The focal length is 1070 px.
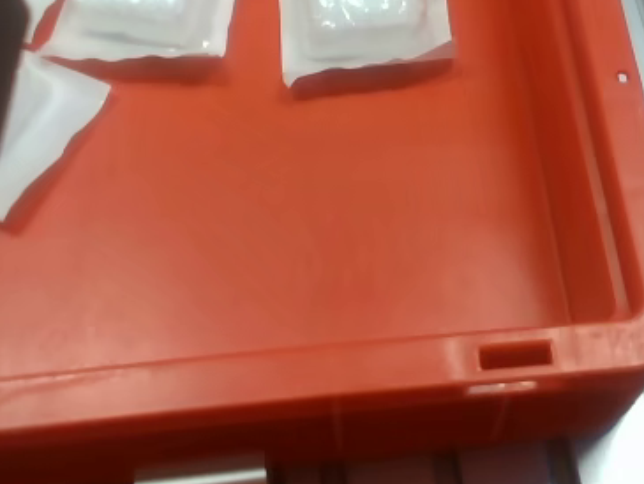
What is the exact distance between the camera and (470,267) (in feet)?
1.336

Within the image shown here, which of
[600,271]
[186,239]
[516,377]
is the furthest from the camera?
[186,239]

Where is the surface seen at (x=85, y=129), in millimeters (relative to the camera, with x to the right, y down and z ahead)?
(-94, -45, 436)

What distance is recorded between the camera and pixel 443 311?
401mm

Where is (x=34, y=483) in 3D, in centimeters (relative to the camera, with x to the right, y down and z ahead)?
(-9.2, 7.7, 36.4)

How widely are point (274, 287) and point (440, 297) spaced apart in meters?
0.062

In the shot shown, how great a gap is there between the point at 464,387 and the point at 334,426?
0.154 ft

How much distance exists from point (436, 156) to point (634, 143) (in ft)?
0.340

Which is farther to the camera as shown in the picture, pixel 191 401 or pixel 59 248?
pixel 59 248

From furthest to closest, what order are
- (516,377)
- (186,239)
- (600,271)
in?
1. (186,239)
2. (600,271)
3. (516,377)

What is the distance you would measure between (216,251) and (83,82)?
0.300ft

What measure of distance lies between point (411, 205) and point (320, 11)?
8.6 centimetres

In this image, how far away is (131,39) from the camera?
44.3 centimetres

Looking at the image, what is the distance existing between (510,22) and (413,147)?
0.075 m

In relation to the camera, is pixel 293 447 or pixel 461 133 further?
pixel 461 133

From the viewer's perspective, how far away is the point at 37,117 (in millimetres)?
429

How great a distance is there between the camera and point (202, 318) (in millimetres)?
403

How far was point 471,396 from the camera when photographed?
0.317 metres

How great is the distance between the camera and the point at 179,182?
42.6 cm

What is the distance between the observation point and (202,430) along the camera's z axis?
1.057 ft

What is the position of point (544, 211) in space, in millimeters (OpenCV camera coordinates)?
(87, -12, 415)

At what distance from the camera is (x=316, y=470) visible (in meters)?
0.379
